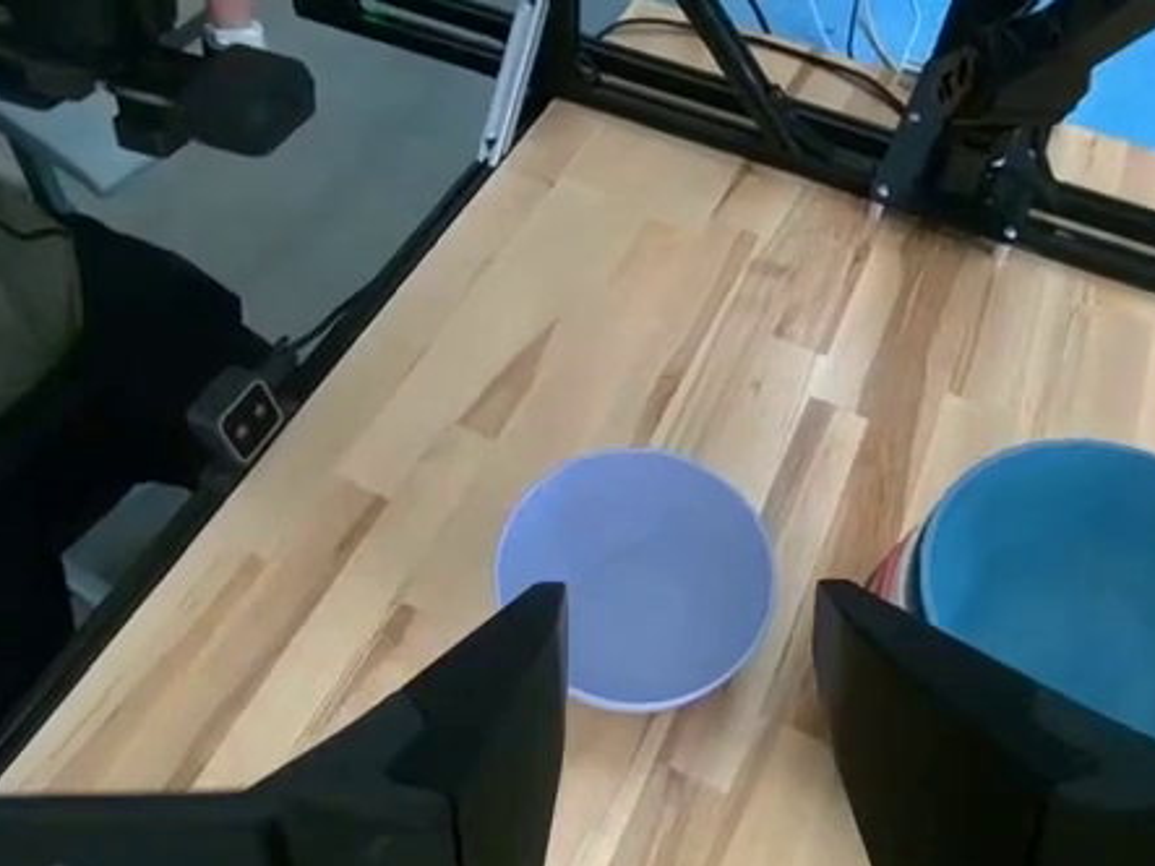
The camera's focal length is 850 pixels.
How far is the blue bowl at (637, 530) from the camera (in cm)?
47.0
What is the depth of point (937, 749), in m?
0.073
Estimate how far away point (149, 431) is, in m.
0.838
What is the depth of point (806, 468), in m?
0.574
